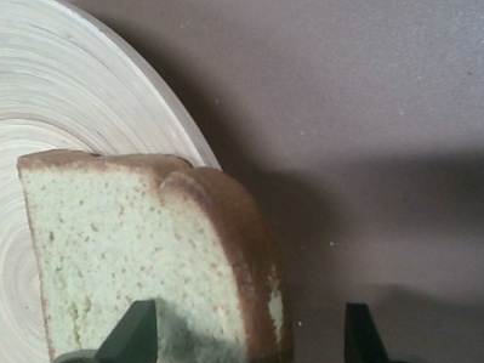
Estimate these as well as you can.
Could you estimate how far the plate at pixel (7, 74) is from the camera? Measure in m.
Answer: Around 0.223 m.
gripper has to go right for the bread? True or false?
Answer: False.
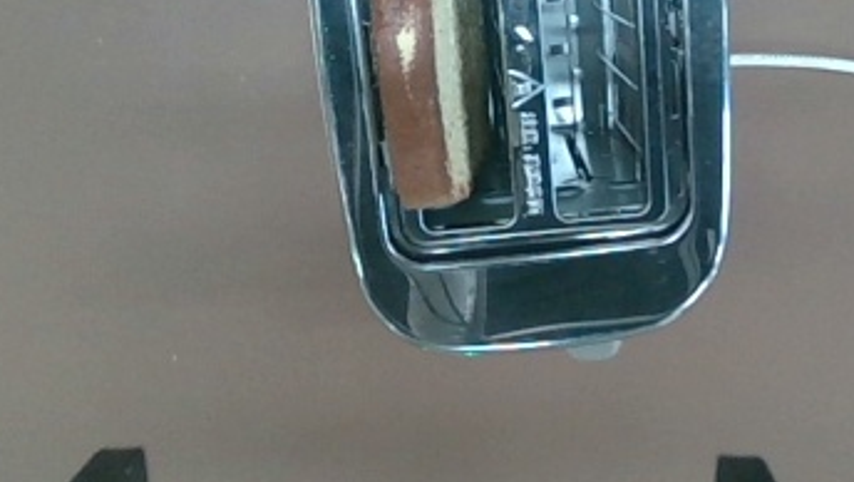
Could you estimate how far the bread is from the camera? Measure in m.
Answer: Around 0.306 m.
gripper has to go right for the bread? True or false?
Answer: False.
